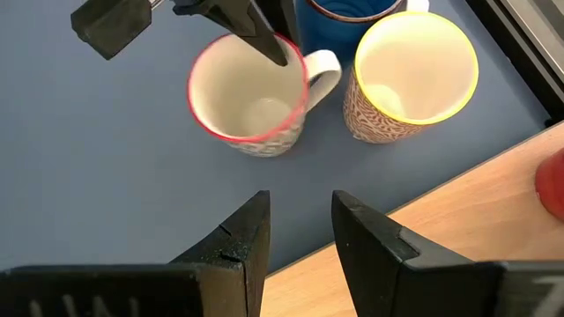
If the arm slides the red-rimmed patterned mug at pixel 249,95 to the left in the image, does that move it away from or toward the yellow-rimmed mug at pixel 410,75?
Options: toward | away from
away from
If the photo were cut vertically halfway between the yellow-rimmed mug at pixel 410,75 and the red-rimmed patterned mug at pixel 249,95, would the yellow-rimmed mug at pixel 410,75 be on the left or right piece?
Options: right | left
right
